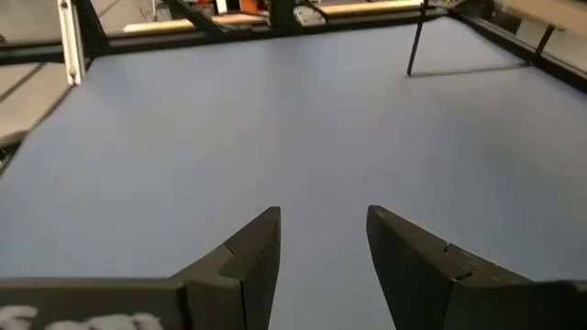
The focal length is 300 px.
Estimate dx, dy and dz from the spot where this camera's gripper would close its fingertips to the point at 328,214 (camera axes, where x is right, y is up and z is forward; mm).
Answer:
(18, -22, 142)

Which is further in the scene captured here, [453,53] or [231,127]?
[453,53]

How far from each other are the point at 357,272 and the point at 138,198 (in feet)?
0.670

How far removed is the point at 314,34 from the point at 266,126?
0.298 metres

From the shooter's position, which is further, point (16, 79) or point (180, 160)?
point (16, 79)

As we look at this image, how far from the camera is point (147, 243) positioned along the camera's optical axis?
0.778 ft

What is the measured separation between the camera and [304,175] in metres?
0.288

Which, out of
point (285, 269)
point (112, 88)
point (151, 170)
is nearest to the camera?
point (285, 269)

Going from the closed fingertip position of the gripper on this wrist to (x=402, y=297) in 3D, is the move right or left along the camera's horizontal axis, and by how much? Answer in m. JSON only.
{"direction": "right", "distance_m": 0.018}

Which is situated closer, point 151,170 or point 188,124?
point 151,170

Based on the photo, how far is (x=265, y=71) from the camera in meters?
0.456

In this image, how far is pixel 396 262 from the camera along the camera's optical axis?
0.269 ft

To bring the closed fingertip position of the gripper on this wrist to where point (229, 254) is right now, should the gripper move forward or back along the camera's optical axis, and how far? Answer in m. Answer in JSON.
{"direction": "back", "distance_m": 0.041}

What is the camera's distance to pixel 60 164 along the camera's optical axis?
313 mm

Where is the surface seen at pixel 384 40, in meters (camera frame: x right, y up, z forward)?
(0.159, 0.224, 0.524)

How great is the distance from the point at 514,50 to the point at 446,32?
0.395 ft

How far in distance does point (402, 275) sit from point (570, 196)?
27.5cm

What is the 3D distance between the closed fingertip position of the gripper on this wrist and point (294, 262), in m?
0.123

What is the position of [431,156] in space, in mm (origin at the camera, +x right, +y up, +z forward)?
(139, 11, 301)

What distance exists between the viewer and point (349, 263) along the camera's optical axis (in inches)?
8.57

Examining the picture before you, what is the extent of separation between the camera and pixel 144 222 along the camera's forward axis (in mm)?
253

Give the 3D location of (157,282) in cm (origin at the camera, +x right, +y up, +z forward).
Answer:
(-1.6, -1.4, 3.5)

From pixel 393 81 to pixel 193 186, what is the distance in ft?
1.003

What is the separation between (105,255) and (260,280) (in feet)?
0.704

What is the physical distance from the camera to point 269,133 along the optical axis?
0.339 meters

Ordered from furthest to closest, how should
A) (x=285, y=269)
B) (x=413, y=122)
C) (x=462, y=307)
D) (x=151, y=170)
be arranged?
(x=413, y=122) > (x=151, y=170) > (x=285, y=269) > (x=462, y=307)

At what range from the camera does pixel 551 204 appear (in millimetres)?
249
